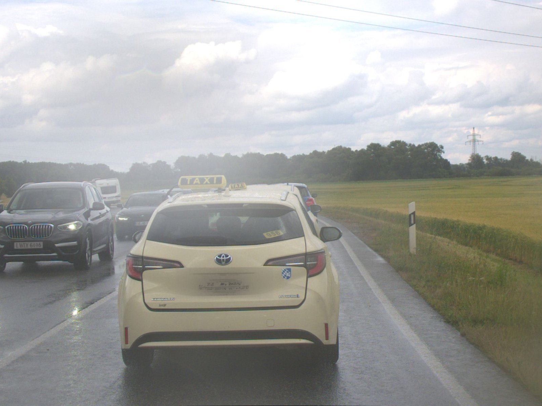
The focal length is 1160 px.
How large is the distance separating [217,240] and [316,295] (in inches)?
46.0

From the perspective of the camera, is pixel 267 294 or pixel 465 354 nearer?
pixel 267 294

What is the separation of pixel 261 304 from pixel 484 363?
2.25 m

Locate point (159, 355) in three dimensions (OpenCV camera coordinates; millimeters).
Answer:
(-812, 1097, 8422)

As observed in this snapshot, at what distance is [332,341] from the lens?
847cm

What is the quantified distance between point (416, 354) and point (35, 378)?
3.30 m

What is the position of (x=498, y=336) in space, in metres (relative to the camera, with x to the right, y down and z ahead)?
(2.09, 1.22, 10.64)

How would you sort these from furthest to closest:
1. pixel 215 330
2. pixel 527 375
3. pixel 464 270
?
pixel 464 270 > pixel 527 375 > pixel 215 330

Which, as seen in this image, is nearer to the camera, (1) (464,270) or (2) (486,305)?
(2) (486,305)

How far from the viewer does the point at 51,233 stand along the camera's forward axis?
21.5 m

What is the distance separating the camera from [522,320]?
38.9 feet

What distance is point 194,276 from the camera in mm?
8419

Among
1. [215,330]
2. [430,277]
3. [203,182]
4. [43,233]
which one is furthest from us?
[43,233]

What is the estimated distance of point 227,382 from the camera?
8.73 metres

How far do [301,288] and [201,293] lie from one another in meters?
0.73

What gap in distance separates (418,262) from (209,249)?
36.7ft

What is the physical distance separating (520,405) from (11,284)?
12.0 m

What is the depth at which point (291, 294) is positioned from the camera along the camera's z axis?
8399 mm

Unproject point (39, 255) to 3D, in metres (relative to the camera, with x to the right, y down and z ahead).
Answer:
(-4.28, 0.97, 21.40)

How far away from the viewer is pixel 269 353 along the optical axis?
8.33m

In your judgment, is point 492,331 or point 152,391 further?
point 492,331

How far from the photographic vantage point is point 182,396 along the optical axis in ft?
27.6

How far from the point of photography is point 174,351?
840cm
